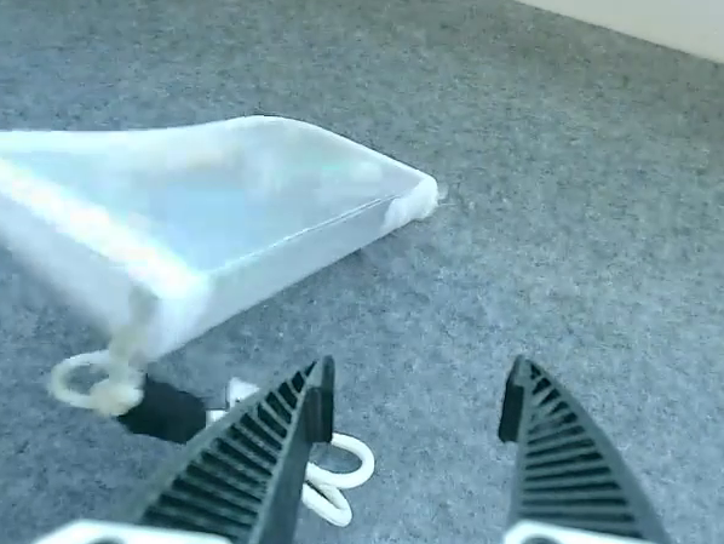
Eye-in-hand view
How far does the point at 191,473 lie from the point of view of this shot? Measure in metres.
The camera's distance to the point at 191,473 comes out to 0.090 metres.
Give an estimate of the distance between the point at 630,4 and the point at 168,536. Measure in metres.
The point at 168,536 lies at a distance from the point at 630,4 of about 0.541 metres.
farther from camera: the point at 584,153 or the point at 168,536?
Comparing the point at 584,153 with the point at 168,536, the object at greater depth is the point at 584,153.
